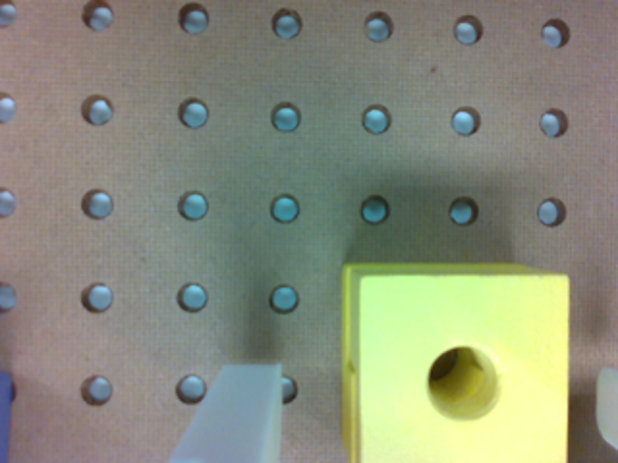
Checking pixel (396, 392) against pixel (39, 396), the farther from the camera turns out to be pixel (39, 396).
